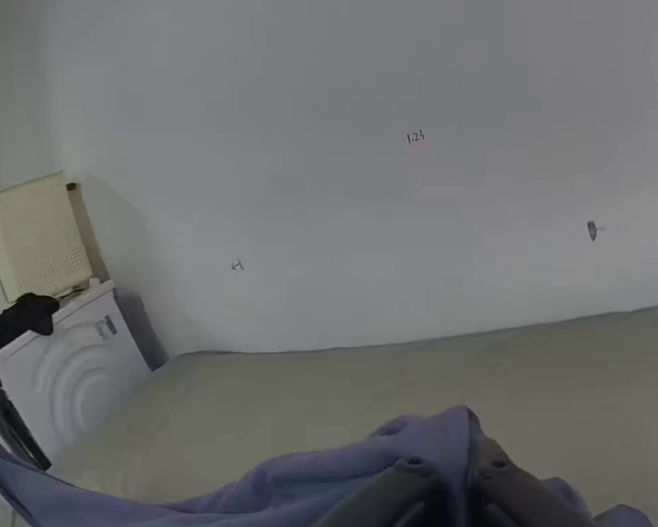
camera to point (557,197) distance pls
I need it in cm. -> ~71.0 centimetres
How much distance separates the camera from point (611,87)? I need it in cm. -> ~58.4 centimetres
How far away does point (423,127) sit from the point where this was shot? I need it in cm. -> ~80.2 centimetres
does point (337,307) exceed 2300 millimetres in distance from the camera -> no
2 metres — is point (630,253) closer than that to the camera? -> yes
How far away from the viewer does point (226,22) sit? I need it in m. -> ~0.954 metres
